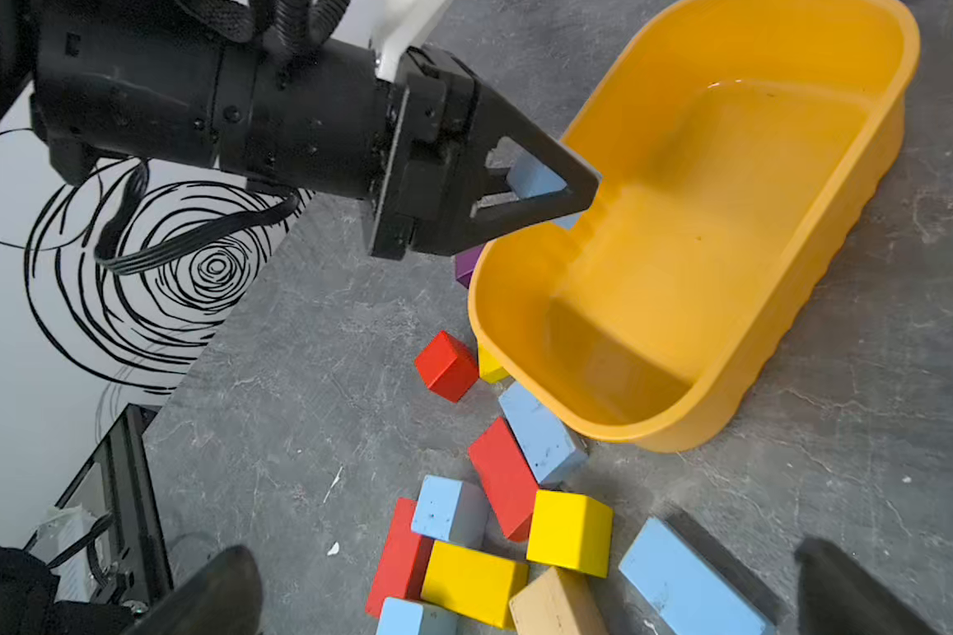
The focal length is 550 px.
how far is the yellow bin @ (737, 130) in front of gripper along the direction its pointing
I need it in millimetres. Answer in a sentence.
The along-axis distance from the fingertips to the yellow bin @ (737, 130) works out to 284 mm.
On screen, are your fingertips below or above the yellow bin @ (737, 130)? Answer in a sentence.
The fingertips appear below the yellow bin @ (737, 130) in the image.
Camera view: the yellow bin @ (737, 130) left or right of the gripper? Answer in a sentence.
The side of the gripper that the yellow bin @ (737, 130) is on is the right.
